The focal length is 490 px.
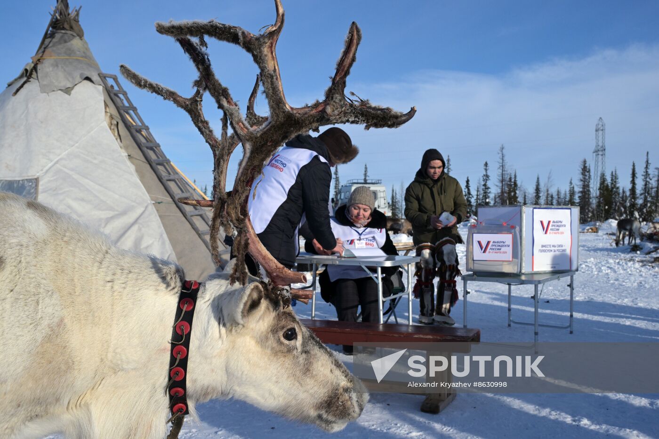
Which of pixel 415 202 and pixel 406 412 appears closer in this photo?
pixel 406 412

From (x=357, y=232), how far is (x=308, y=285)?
1.36m

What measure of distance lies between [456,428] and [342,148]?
8.46ft

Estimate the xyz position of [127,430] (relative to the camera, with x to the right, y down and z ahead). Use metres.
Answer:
(-0.81, 0.85, 1.97)

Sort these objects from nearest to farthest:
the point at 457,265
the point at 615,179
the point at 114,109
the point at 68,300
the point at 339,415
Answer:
the point at 68,300 < the point at 339,415 < the point at 457,265 < the point at 114,109 < the point at 615,179

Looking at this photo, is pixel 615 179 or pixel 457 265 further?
pixel 615 179

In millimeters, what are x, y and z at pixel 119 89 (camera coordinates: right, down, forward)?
(-3649, -2255, 8531)

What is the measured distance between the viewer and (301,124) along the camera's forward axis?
204 cm

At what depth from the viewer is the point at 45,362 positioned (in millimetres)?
1789

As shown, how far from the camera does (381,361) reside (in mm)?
4684

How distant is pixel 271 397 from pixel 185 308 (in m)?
0.55

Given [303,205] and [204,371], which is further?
[303,205]

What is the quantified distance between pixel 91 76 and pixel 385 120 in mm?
7605

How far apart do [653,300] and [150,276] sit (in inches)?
353

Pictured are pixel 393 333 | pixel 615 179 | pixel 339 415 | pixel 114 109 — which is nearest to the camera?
pixel 339 415

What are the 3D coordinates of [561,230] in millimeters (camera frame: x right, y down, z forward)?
(2768, 129, 5867)

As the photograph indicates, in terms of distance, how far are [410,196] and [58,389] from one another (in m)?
4.97

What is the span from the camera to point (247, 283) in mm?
2205

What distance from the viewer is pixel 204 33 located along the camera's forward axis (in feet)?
6.79

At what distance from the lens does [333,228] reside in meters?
5.70

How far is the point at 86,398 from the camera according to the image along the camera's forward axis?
1.92 metres

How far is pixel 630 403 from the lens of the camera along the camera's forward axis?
3881 millimetres

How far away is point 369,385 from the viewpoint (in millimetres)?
4320
